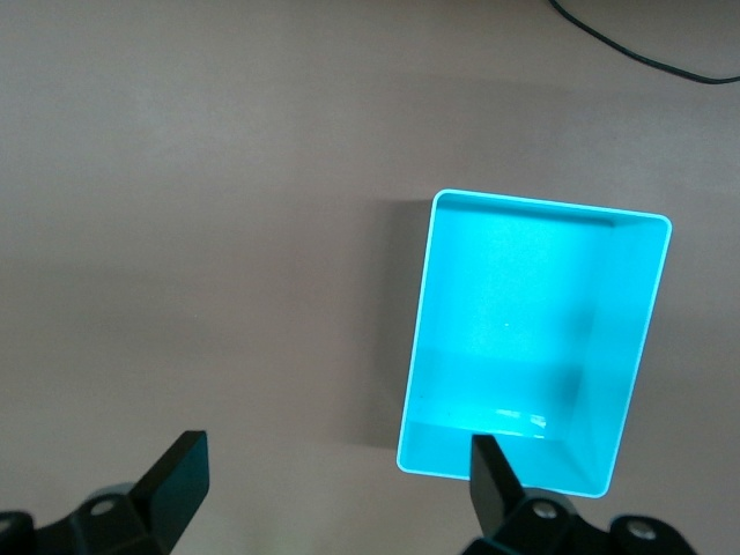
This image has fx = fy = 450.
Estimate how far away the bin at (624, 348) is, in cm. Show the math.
Real size: about 24.3 cm
Edges: (415, 327), (641, 359)
Size in the image = sqrt((641 - 415)^2 + (359 - 327)^2) = 228 px
Depth = focal length * real size / size in the image = 450 * 24.3 / 228 = 48.0 cm
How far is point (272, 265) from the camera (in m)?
0.55
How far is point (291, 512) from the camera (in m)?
0.61
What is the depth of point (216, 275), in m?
0.56
